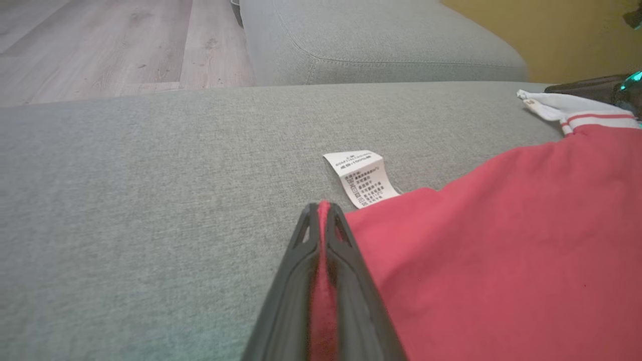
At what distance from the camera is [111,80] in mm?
858

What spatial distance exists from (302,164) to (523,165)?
146 mm

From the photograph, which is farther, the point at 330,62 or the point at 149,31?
the point at 149,31

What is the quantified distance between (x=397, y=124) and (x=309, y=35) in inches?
12.79

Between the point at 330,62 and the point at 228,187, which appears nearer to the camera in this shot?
the point at 228,187

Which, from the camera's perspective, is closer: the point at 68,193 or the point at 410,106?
the point at 68,193

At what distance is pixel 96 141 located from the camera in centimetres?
15.7

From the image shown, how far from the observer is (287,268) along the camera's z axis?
72 mm

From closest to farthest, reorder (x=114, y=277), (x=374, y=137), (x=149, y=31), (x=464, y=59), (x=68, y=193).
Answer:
1. (x=114, y=277)
2. (x=68, y=193)
3. (x=374, y=137)
4. (x=464, y=59)
5. (x=149, y=31)

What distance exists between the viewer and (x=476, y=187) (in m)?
0.140

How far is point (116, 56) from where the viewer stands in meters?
0.970

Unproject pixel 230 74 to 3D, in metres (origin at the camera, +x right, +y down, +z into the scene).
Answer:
(-0.366, -0.476, 0.986)

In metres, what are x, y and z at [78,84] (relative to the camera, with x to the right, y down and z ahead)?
(-0.853, -0.376, 0.817)

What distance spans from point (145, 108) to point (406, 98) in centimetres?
22.9

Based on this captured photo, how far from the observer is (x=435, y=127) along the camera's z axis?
202 mm

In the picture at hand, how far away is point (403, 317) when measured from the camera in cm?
9.6

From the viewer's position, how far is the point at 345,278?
7.1 cm

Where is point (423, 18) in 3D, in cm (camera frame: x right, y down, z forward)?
(21.6, -36.9, 51.0)

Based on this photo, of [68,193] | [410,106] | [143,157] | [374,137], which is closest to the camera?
[68,193]

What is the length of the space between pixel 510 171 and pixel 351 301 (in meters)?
0.151

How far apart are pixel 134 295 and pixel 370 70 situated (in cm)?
42.6

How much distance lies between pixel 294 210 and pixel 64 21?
1.876 m

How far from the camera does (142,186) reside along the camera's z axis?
13.2 cm
